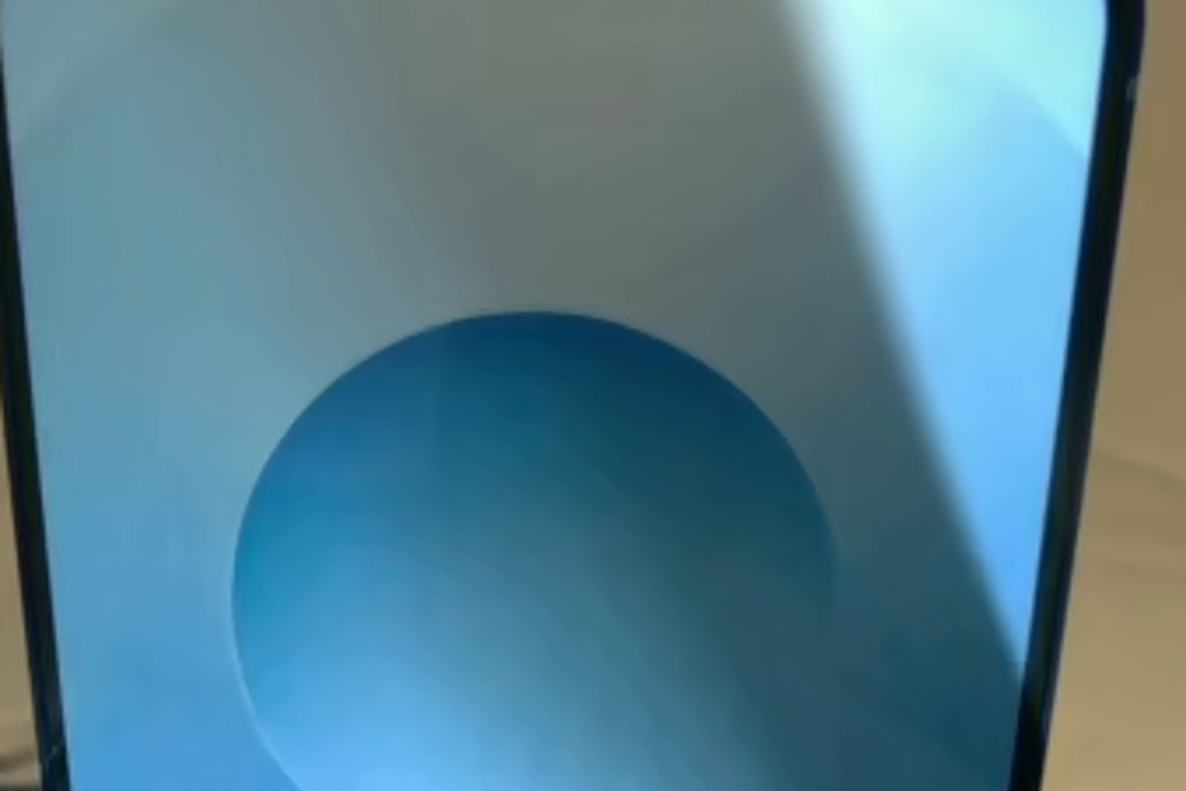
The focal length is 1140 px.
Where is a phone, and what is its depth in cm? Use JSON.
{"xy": [554, 197], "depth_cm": 7.7}
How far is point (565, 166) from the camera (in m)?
0.08
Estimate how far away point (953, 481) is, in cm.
8.0
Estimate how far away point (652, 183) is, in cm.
7.6
